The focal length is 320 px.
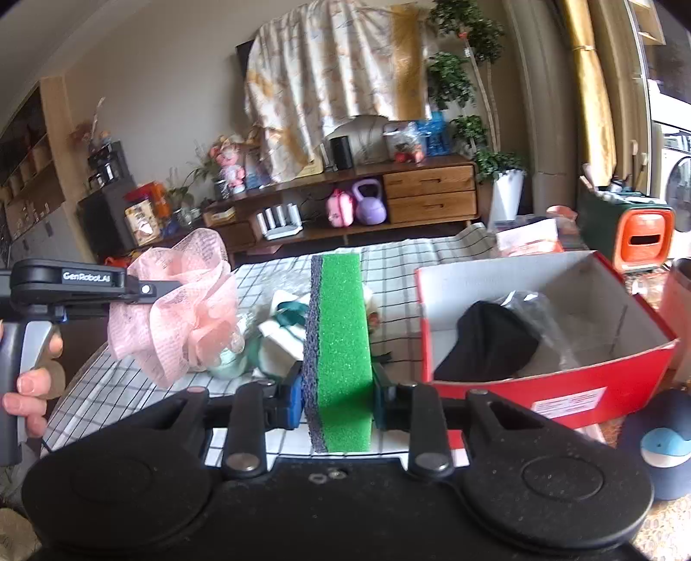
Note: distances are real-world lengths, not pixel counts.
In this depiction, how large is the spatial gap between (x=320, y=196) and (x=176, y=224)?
1.107m

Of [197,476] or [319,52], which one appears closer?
[197,476]

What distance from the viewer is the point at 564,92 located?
1113 millimetres

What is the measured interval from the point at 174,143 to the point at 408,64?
175.4cm

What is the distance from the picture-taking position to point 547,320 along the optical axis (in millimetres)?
346

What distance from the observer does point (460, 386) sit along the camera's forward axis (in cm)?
23.3

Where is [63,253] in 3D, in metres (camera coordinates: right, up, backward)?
(-2.769, 0.409, -2.326)

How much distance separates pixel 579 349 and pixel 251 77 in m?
2.068

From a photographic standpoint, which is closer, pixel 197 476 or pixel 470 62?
pixel 197 476

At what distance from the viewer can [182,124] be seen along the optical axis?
194.4cm

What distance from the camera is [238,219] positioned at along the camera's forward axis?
198.1 cm

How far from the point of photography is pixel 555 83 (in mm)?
1111

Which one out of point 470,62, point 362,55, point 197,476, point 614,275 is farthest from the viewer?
point 362,55

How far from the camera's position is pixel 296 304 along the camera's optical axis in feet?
1.424

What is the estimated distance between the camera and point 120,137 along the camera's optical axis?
2020mm

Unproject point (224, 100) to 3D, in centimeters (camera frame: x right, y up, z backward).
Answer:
(-78.9, 133.0, -181.7)

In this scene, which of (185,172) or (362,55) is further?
(185,172)

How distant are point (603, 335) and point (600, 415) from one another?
151 millimetres

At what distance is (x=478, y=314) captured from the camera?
1.237 feet

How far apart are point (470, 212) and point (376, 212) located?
54.5cm

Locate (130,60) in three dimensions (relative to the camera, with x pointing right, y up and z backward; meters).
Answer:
(-1.694, 1.893, -1.654)

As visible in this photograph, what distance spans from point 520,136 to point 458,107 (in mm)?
415

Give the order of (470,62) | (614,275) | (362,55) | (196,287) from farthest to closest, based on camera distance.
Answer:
1. (362,55)
2. (470,62)
3. (614,275)
4. (196,287)
